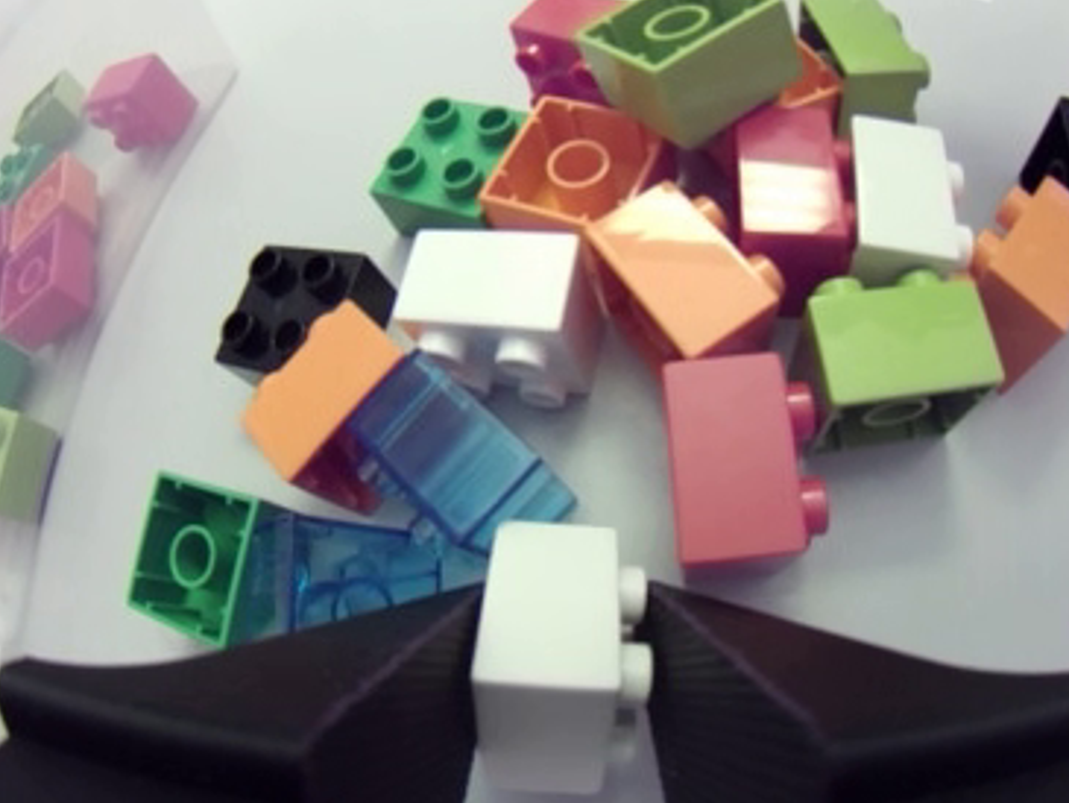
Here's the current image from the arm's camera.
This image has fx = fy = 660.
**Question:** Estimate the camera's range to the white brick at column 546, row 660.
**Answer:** 0.087 m or so.

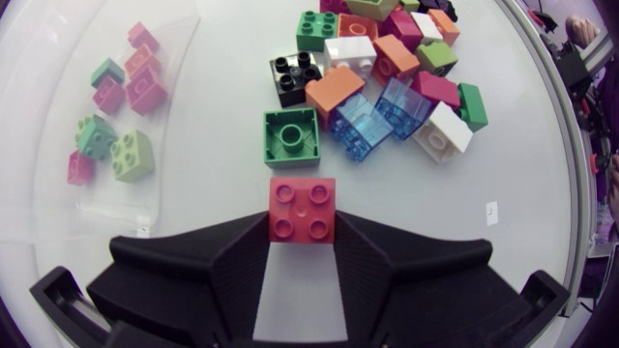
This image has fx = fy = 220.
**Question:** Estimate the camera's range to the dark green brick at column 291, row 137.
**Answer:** 0.134 m or so.

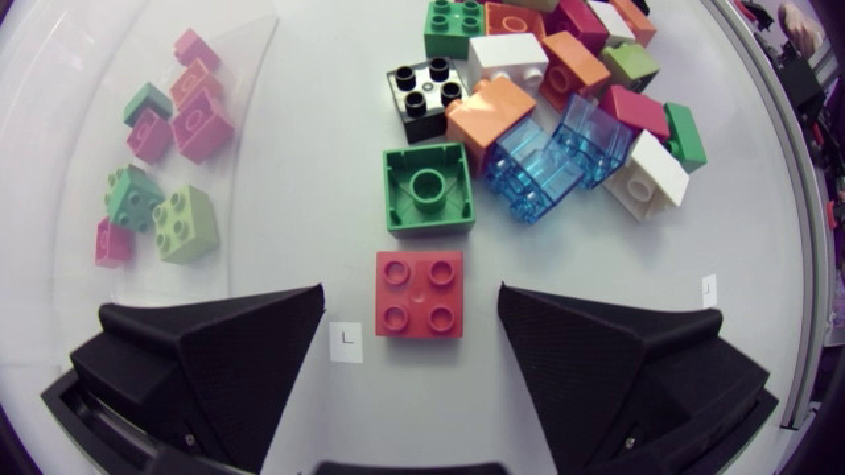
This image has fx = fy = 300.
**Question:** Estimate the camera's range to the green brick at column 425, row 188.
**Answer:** 0.117 m or so.

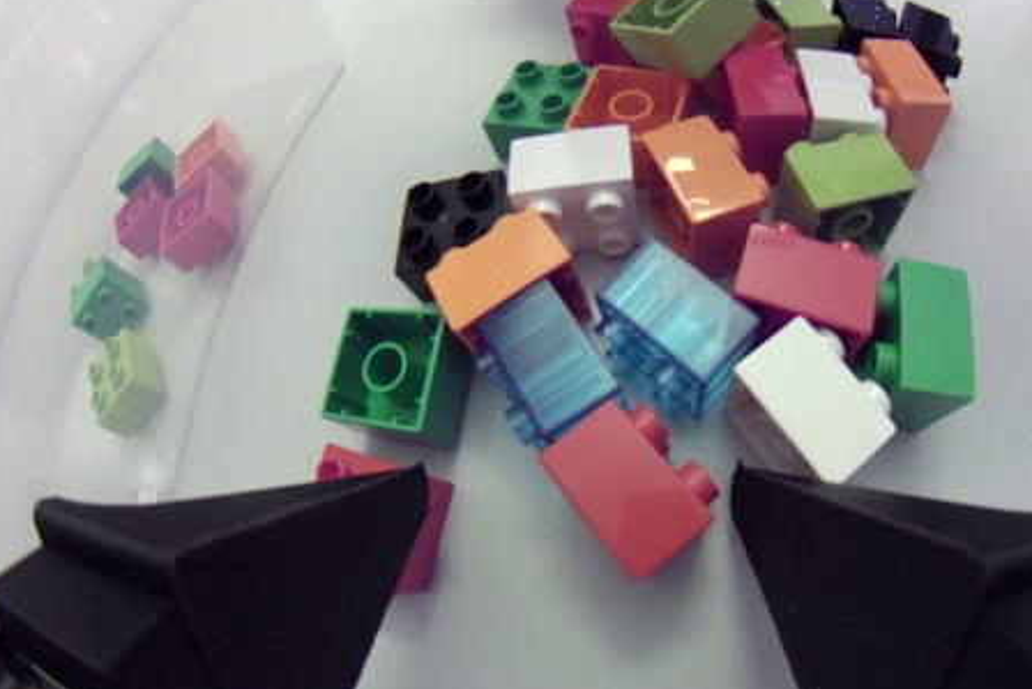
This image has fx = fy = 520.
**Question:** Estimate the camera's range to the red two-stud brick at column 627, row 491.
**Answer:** 0.096 m or so.

